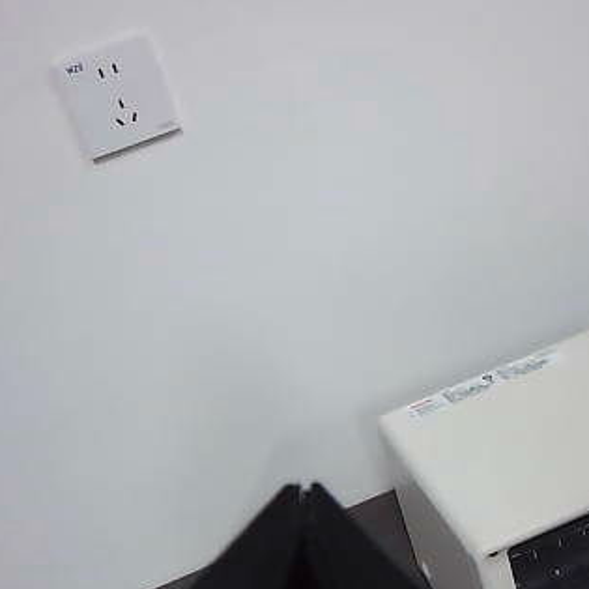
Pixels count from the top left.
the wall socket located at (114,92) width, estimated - 0.089 m
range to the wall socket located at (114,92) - 0.756 m
